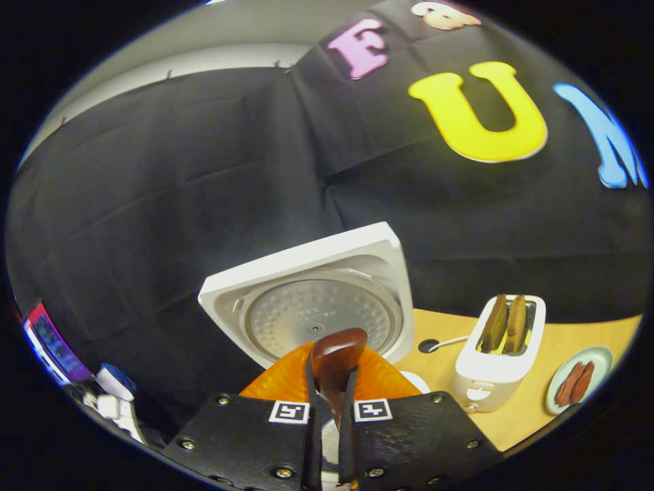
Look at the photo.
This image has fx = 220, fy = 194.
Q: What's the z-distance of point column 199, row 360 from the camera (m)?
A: I'd estimate 0.802 meters.
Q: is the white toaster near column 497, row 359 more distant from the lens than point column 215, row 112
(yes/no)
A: no
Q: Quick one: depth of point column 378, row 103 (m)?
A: 0.456 meters or so.
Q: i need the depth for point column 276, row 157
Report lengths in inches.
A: It's roughly 26.9 inches from the lens.
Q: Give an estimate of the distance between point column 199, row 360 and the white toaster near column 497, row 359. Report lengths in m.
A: My estimate is 1.152 meters.
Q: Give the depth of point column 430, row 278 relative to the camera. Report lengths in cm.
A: Approximately 56.9 centimeters.
